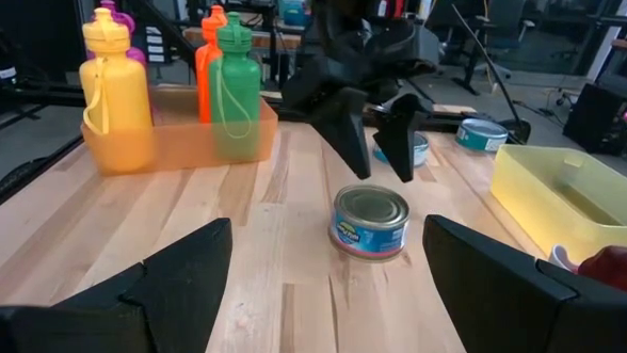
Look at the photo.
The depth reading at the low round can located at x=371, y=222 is 34.9cm.
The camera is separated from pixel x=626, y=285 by 21.8cm.
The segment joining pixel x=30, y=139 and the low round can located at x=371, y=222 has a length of 287.8cm.
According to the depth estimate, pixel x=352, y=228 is 35.3cm from the camera.
